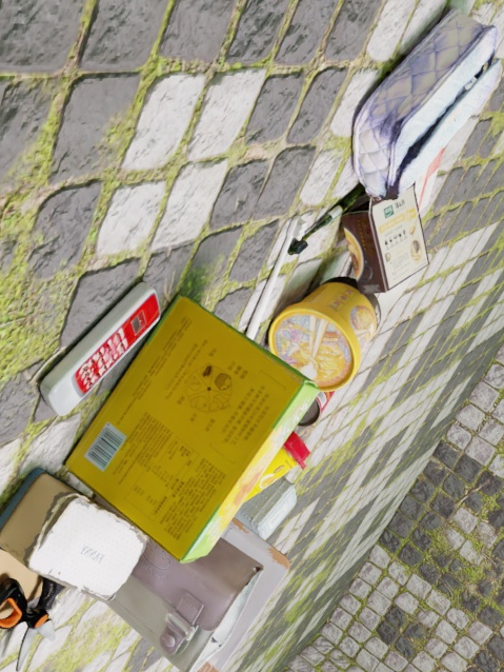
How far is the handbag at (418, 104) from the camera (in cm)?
106.4
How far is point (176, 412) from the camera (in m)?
0.91
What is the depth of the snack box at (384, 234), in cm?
119.4
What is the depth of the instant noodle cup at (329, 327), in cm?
121.1
